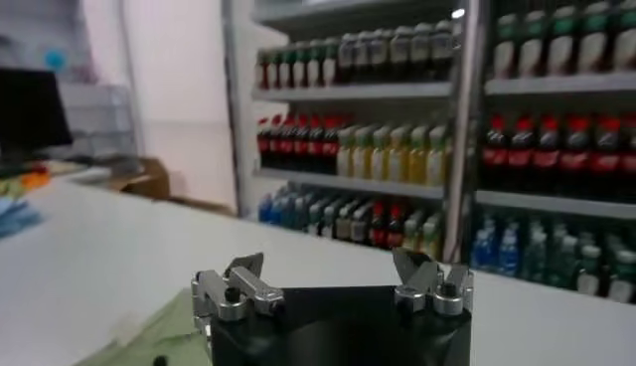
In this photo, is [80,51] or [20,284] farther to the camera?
[80,51]

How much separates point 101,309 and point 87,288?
1.96 inches

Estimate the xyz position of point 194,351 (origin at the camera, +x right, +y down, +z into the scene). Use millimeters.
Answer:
(-111, 144, 286)

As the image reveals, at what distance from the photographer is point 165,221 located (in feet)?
1.737

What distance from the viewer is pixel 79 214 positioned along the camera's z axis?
0.554m

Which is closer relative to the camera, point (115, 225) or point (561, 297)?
point (561, 297)

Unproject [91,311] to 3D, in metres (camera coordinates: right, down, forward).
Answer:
(-0.234, 0.127, 0.332)

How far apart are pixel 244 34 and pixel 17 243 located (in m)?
1.167

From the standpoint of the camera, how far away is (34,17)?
201.1 centimetres

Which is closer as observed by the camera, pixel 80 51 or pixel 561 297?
pixel 561 297

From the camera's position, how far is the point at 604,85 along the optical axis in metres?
0.522

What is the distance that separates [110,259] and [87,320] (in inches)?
4.64

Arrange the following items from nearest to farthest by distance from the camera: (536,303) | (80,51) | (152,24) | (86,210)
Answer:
1. (536,303)
2. (86,210)
3. (152,24)
4. (80,51)

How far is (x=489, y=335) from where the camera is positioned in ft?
0.988

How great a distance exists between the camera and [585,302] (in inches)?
13.50

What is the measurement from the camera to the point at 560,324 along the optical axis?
0.314 meters

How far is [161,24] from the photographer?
172.1 cm

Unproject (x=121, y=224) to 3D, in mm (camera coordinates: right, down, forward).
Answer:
(-319, 60, 521)

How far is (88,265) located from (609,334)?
573 mm

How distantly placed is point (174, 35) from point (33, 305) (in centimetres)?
169.1

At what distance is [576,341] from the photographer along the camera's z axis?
29.4 cm

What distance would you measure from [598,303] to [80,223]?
0.704 m

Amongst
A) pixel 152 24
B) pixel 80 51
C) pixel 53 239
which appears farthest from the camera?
pixel 80 51
